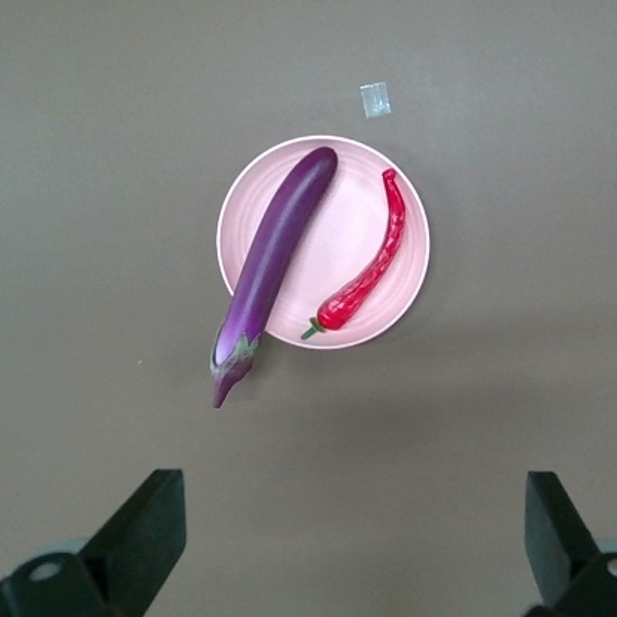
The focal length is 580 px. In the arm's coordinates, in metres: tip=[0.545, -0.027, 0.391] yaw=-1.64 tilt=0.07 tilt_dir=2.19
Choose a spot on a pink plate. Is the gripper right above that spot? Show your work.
Pink plate: at (340, 243)
Going straight down, the gripper lands at: (403, 279)
Gap right in the image ≈ -0.059 m
Gap up in the image ≈ 0.033 m
Image right, in the arm's axes = (cos(yaw), sin(yaw)) = (cos(-1.64), sin(-1.64)) = (-0.069, -0.998)
Image up, in the arm's axes = (-sin(yaw), cos(yaw)) = (0.998, -0.069)
Move = gap right × image right + gap up × image up = -0.059 × (-0.069, -0.998) + 0.033 × (0.998, -0.069) = (0.037, 0.057) m
New position = tip + move = (0.545, -0.027) + (0.037, 0.057) = (0.582, 0.030) m
Distance to move = √(0.037² + 0.057²) = 0.068 m
Lined up (within 0.02 m)? 0.068 ≥ 0.02, so no
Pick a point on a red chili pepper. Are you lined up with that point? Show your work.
Red chili pepper: at (337, 310)
Going straight down, the gripper lands at: (403, 279)
Gap right in the image ≈ -0.061 m
Gap up in the image ≈ -0.027 m
Image right, in the arm's axes = (cos(yaw), sin(yaw)) = (cos(-1.64), sin(-1.64)) = (-0.069, -0.998)
Image up, in the arm's axes = (-sin(yaw), cos(yaw)) = (0.998, -0.069)
Move = gap right × image right + gap up × image up = -0.061 × (-0.069, -0.998) + (-0.027) × (0.998, -0.069) = (-0.023, 0.063) m
New position = tip + move = (0.545, -0.027) + (-0.023, 0.063) = (0.522, 0.036) m
Distance to move = √((-0.023)² + 0.063²) = 0.067 m
Lined up (within 0.02 m)? 0.067 ≥ 0.02, so no
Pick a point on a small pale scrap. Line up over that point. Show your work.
Small pale scrap: at (377, 106)
Going straight down, the gripper lands at: (403, 279)
Gap right in the image ≈ -0.022 m
Gap up in the image ≈ 0.161 m
Image right, in the arm's axes = (cos(yaw), sin(yaw)) = (cos(-1.64), sin(-1.64)) = (-0.069, -0.998)
Image up, in the arm's axes = (-sin(yaw), cos(yaw)) = (0.998, -0.069)
Move = gap right × image right + gap up × image up = -0.022 × (-0.069, -0.998) + 0.161 × (0.998, -0.069) = (0.162, 0.011) m
New position = tip + move = (0.545, -0.027) + (0.162, 0.011) = (0.707, -0.016) m
Distance to move = √(0.162² + 0.011²) = 0.162 m
Lined up before the move (within 0.02 m)? 0.162 ≥ 0.02, so no
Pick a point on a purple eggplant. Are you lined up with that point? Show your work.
Purple eggplant: at (294, 203)
Going straight down, the gripper lands at: (403, 279)
Gap right in the image ≈ -0.095 m
Gap up in the image ≈ 0.073 m
Image right, in the arm's axes = (cos(yaw), sin(yaw)) = (cos(-1.64), sin(-1.64)) = (-0.069, -0.998)
Image up, in the arm's axes = (-sin(yaw), cos(yaw)) = (0.998, -0.069)
Move = gap right × image right + gap up × image up = -0.095 × (-0.069, -0.998) + 0.073 × (0.998, -0.069) = (0.079, 0.090) m
New position = tip + move = (0.545, -0.027) + (0.079, 0.090) = (0.624, 0.063) m
Distance to move = √(0.079² + 0.090²) = 0.120 m
Lined up (within 0.02 m)? 0.120 ≥ 0.02, so no
